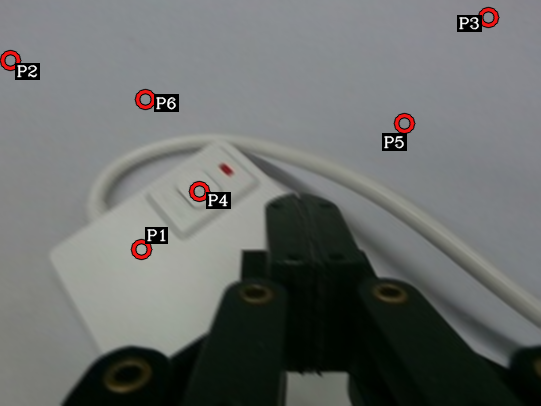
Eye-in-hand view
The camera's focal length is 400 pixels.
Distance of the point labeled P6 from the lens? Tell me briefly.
234 mm or so.
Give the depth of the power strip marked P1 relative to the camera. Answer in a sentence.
I'd estimate 149 mm.
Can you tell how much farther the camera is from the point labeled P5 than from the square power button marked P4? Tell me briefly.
50 mm.
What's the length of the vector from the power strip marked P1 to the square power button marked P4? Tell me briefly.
Somewhere around 31 mm.
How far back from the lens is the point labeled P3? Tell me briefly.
254 mm, roughly.
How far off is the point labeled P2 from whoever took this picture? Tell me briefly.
About 268 mm.
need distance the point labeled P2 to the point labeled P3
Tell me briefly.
Straight line: 315 mm.
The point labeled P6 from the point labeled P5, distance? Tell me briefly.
About 146 mm.
